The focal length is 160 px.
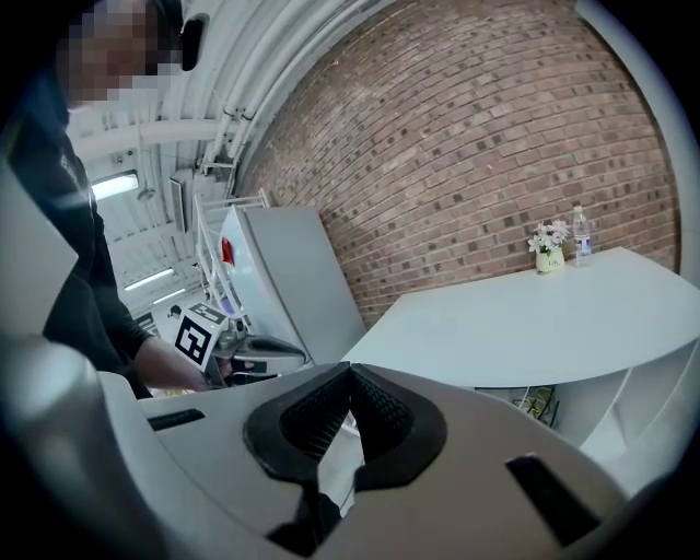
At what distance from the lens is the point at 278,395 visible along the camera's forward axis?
0.062 meters

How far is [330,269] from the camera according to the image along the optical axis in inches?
40.97

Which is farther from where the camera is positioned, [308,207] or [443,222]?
[308,207]

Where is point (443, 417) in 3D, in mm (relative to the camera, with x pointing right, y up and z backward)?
(35, -52, -46)

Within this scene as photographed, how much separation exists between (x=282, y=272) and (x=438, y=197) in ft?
2.710

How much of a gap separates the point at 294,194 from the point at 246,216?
66.0 centimetres

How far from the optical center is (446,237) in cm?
72.4

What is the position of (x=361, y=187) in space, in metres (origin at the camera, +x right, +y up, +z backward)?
(0.057, 0.524, -0.884)

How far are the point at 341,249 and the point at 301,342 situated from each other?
0.658 metres

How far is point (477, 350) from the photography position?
1.124ft

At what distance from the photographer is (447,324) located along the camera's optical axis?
1.679 ft

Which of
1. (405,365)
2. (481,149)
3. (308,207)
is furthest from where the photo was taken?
(308,207)

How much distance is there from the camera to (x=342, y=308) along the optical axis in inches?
40.68

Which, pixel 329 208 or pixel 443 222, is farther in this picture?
pixel 329 208

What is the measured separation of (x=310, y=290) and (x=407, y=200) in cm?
69.1

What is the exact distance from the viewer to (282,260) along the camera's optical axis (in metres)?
0.785

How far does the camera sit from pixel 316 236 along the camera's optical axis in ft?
3.315

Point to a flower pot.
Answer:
(547, 251)

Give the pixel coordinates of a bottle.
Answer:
(582,233)
